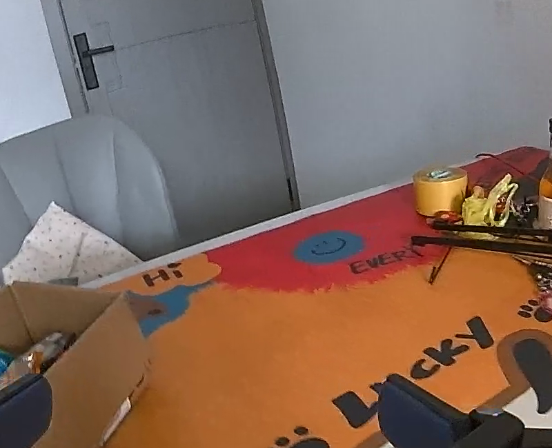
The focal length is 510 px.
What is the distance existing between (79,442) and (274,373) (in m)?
0.187

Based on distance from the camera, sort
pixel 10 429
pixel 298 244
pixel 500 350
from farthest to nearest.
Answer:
pixel 298 244 > pixel 500 350 > pixel 10 429

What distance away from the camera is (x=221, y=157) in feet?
7.387

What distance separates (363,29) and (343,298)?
1.147 metres

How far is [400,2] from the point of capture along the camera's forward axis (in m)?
1.259

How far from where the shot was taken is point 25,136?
120.7cm

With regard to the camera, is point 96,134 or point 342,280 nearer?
point 342,280

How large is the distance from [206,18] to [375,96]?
89.9 centimetres

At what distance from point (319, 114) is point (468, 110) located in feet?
2.817

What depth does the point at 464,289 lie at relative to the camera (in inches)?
20.92

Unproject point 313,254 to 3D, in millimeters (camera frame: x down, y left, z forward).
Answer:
(39, -49, 671)

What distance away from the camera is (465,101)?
1164mm

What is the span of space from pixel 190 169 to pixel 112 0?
80.0 centimetres

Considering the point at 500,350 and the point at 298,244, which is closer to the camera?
the point at 500,350

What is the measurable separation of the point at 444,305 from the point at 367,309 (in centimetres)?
8.2

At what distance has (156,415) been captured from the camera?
0.428m

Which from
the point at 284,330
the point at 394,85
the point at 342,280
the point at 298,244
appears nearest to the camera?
the point at 284,330

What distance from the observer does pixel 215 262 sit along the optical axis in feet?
2.279

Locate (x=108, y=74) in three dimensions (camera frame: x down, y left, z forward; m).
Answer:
(-0.614, 0.662, 1.950)

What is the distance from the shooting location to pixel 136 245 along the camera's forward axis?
1241mm

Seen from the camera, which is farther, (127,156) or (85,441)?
(127,156)

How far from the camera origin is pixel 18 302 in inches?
19.14

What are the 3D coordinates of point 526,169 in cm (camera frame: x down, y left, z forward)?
(-10.0, -44.1, 82.5)
